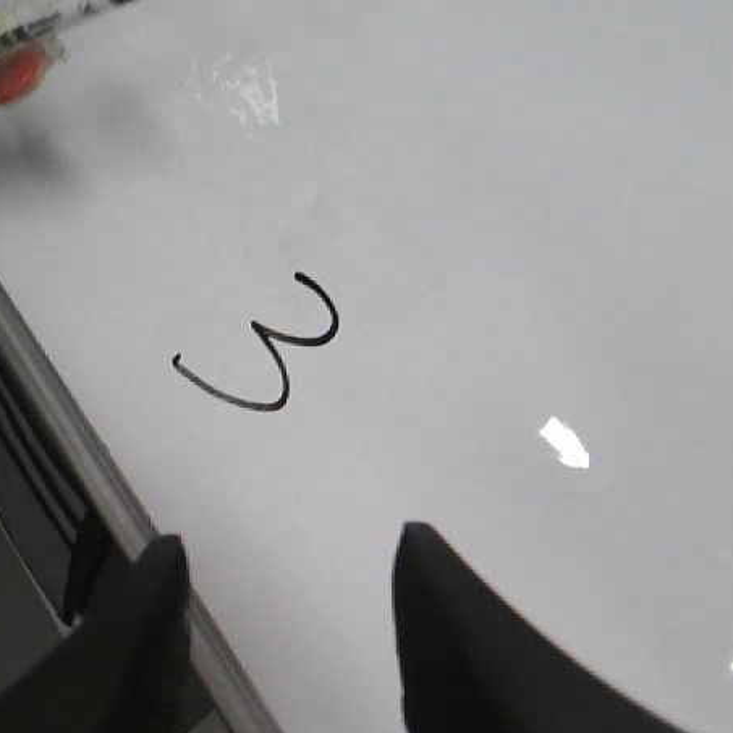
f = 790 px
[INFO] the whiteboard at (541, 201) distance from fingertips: 220mm
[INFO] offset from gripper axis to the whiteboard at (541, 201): 92mm right / 26mm up
